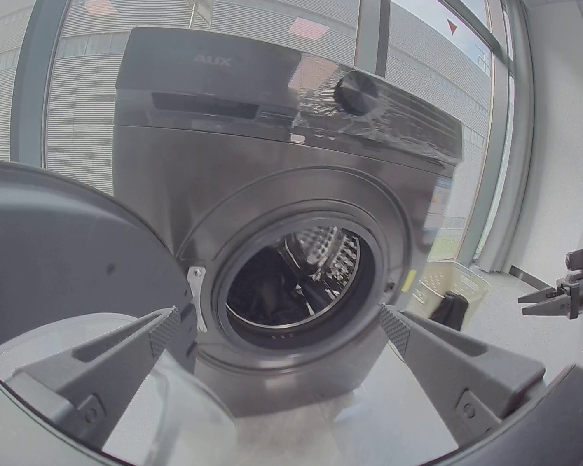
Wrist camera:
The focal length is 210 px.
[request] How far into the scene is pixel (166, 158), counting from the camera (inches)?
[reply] 8.3
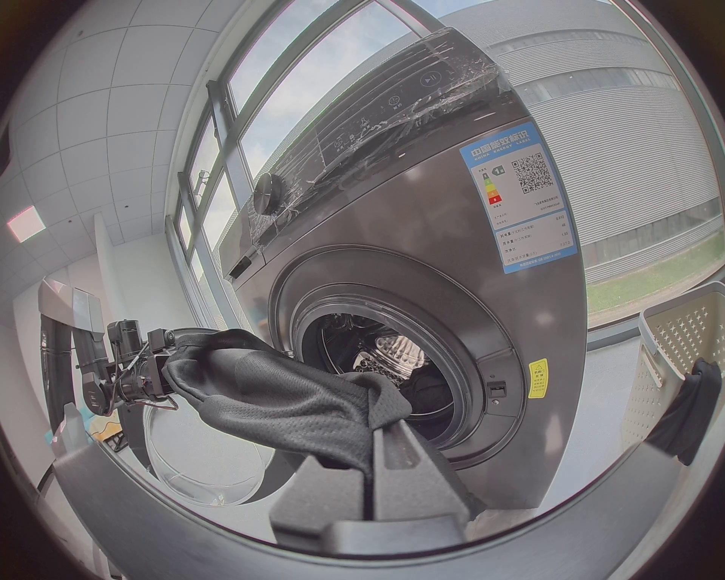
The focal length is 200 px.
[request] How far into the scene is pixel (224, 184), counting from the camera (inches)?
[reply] 57.1
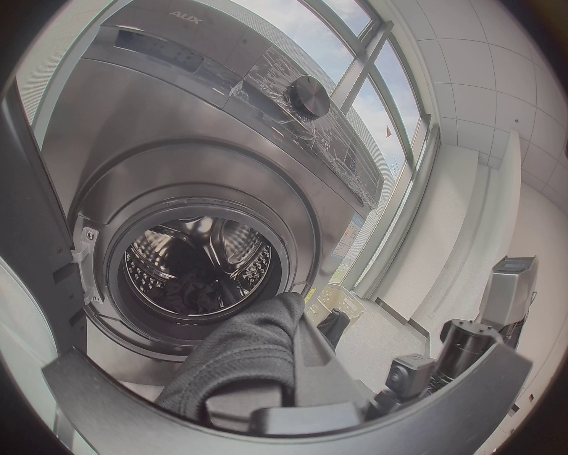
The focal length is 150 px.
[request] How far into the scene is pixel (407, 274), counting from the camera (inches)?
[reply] 68.2
